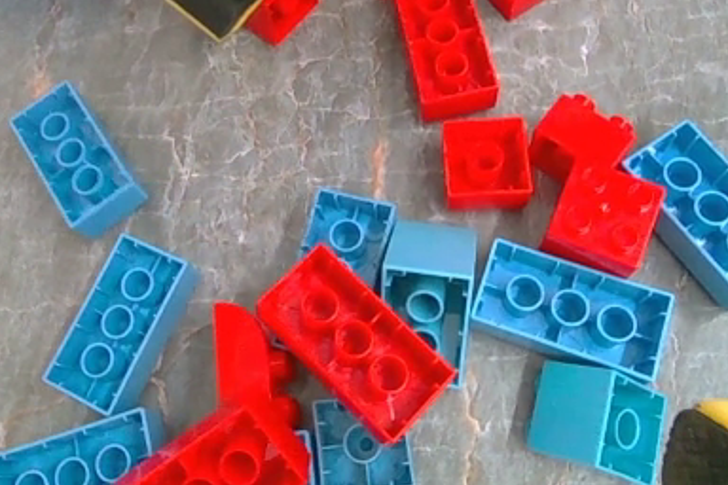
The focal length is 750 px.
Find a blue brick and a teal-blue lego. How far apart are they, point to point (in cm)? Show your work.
Blue brick: at (721, 230), depth ≈ 27.0 cm
Teal-blue lego: at (596, 419), depth ≈ 23.9 cm
Gap in the image plane ≈ 8.2 cm
Depth gap = 27.0 - 23.9 = 3.1 cm
Total distance = √(gap in the image plane² + depth gap²) = √(8.2² + 3.1²) = 8.8 cm
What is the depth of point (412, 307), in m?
0.269
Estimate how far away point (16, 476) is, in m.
0.274
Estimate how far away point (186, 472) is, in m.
0.234
